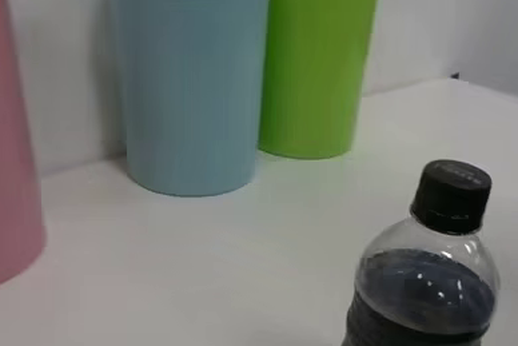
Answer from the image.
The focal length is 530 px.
Suppose the robot's fingers can barely span the bottle seen at [415, 315]. Would they span the black cap seen at [449, 197]?
(a) yes
(b) no
Answer: a
Would the bottle seen at [415, 315] slide through a gap that the black cap seen at [449, 197] only barely fits through?
(a) yes
(b) no
Answer: b
If the camera were level and pointing due south, would the black cap seen at [449, 197] be toward the east or west?
(a) east
(b) west
Answer: b
